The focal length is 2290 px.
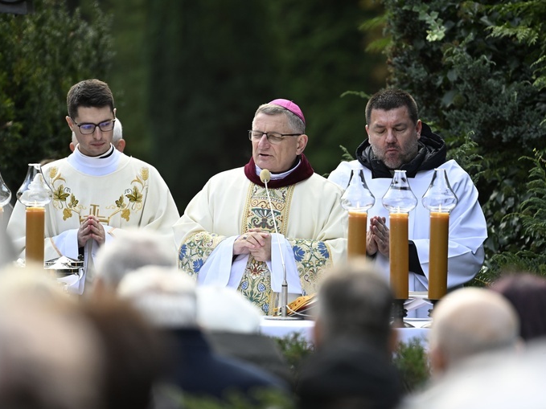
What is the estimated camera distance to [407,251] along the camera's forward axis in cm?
1040

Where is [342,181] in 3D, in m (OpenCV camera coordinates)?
(0.43, -0.14, 14.11)

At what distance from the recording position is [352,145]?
37.2 m

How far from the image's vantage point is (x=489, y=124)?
17.0m

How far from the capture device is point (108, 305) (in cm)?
560

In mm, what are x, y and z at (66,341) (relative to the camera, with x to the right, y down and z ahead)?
(-455, 301, 5039)

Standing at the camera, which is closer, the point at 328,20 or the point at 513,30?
the point at 513,30

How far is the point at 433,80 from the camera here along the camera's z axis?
18.1m

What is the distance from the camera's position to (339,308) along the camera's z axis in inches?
250

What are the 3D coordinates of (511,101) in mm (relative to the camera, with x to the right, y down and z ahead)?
(1738, -749, 16673)

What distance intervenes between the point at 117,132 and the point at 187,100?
80.2ft

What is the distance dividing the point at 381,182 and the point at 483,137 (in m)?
3.38

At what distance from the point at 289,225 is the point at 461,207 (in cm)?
106

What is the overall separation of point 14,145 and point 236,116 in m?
17.5

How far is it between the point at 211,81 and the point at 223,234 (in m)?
26.8

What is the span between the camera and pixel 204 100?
3984 cm

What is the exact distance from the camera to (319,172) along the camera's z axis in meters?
36.2

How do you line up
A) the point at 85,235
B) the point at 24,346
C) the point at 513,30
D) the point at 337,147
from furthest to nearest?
the point at 337,147, the point at 513,30, the point at 85,235, the point at 24,346

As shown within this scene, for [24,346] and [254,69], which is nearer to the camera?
[24,346]

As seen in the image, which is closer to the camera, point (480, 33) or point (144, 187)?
point (144, 187)

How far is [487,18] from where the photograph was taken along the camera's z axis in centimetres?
1733

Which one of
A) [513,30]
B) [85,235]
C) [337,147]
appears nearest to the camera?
[85,235]

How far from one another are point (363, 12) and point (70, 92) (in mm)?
25038
